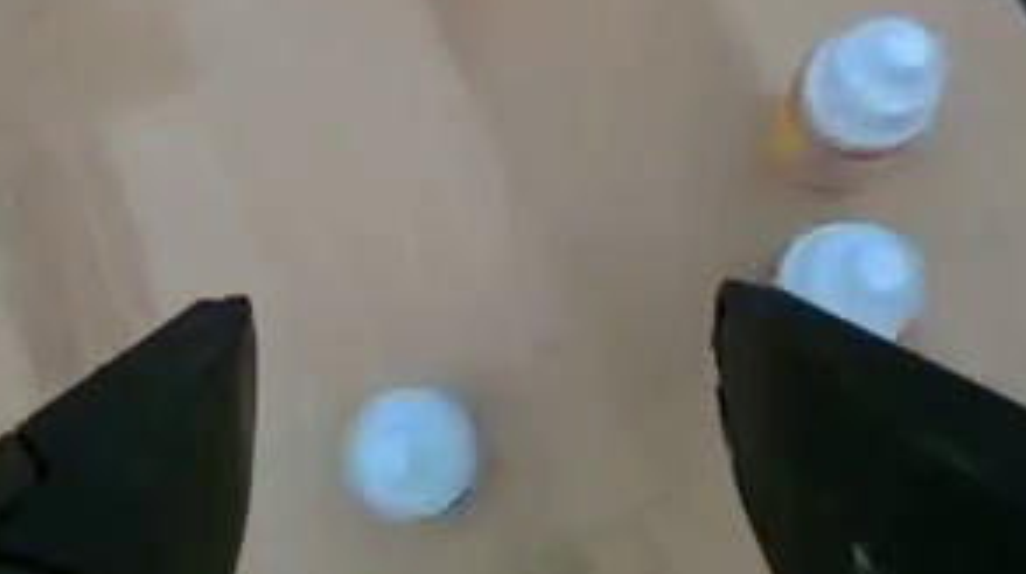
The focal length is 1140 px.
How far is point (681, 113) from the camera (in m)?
0.197
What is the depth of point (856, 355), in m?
0.088
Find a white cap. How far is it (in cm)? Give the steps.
Location: (411, 449)
Edges: (344, 455), (477, 455)
Span in the image = 477 - 344 = 133 px
Real span: about 1.8 cm
Depth = focal length * real span / span in the image = 1140 * 1.8 / 133 = 15.4 cm
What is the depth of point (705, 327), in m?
0.187
